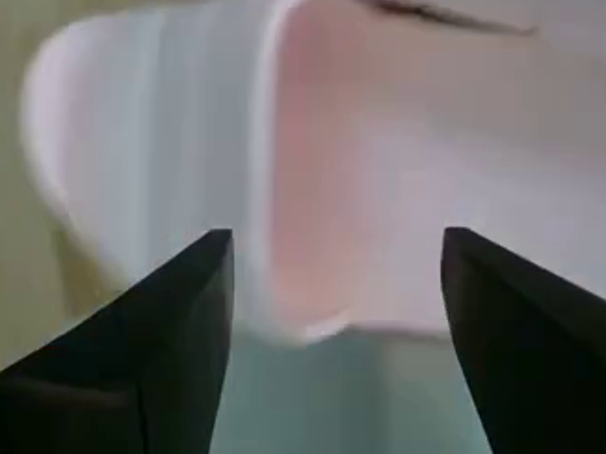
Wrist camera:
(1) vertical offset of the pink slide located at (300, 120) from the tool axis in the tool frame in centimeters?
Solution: 0.7 centimetres up
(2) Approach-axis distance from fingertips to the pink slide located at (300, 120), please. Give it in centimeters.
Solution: 5.8 centimetres
